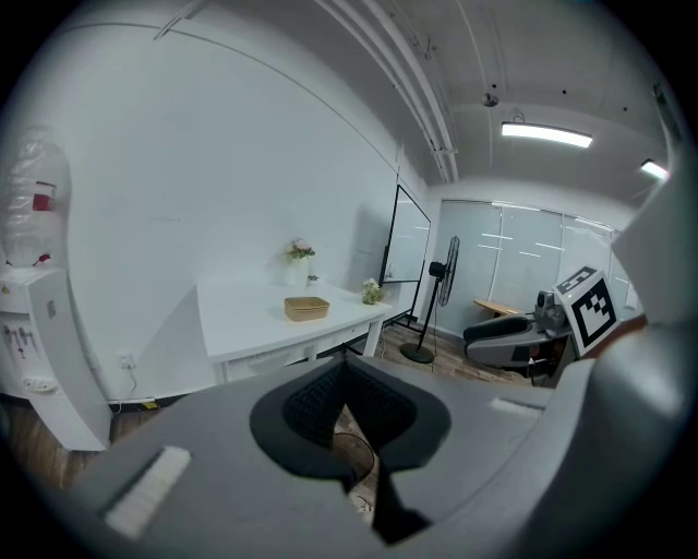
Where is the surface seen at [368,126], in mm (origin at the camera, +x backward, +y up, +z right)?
(-1340, 1545, 214)

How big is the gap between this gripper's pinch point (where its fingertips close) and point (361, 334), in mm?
2007

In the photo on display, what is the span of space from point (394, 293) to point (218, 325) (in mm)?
2314

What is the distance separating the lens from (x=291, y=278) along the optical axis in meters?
1.087

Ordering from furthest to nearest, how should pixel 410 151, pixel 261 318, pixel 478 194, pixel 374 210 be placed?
1. pixel 478 194
2. pixel 410 151
3. pixel 374 210
4. pixel 261 318

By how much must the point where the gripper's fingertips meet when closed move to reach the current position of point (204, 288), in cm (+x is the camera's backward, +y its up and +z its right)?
(-52.4, -0.4, -67.9)

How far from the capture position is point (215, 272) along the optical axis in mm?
723

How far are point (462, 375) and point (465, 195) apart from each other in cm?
300.4

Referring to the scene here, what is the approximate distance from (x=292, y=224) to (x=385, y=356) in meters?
1.635

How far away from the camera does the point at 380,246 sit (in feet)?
6.158

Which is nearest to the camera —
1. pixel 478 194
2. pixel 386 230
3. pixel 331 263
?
pixel 331 263

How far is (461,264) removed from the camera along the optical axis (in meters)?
2.607

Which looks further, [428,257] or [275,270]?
[428,257]

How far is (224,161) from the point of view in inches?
24.25

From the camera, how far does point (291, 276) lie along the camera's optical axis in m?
1.084

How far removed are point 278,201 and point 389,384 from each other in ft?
3.493

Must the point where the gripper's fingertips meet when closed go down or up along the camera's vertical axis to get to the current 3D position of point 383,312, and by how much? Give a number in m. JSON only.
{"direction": "down", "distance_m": 0.147}

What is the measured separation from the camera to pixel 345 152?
3.936 feet

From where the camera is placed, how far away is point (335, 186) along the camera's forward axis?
1.204m

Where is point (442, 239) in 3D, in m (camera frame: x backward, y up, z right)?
(-2.827, 0.698, 1.792)

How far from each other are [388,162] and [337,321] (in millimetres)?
1979

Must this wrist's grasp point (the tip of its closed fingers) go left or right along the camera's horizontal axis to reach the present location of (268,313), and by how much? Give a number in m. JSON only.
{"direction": "left", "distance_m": 0.295}

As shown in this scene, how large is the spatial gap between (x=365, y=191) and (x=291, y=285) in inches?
44.95

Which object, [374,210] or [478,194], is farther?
[478,194]

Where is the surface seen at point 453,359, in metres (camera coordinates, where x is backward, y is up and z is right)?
(-1.790, -1.078, 1.370)

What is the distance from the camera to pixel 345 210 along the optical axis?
134.0 cm

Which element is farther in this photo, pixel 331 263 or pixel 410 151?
pixel 410 151
